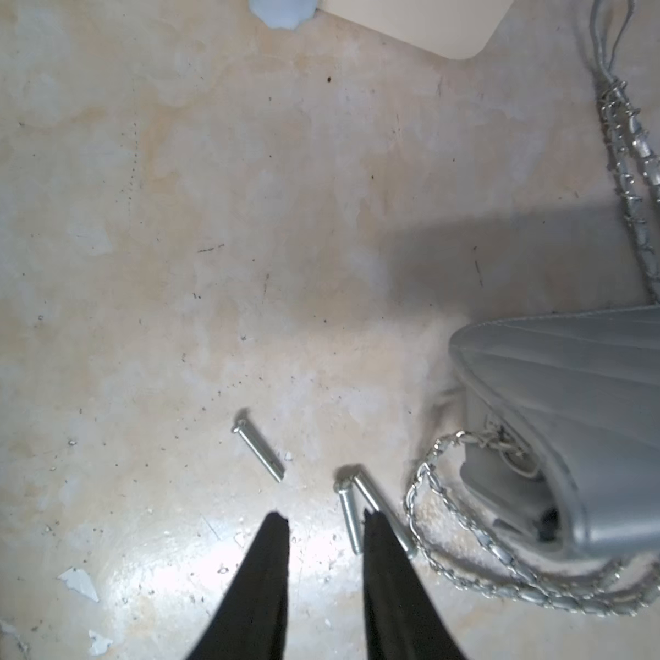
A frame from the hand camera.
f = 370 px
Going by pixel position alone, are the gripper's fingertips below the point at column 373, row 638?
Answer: No.
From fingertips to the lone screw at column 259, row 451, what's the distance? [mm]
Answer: About 78 millimeters.
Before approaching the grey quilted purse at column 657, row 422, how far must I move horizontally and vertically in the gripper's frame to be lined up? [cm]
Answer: Right by 8.8 centimeters, up by 2.6 centimeters.
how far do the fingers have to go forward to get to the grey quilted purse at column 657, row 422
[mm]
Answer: About 11 millimeters.
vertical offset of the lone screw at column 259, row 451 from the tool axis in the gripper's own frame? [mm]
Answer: Down by 37 millimeters.
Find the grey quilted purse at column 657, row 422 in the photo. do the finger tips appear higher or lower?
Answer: Lower.
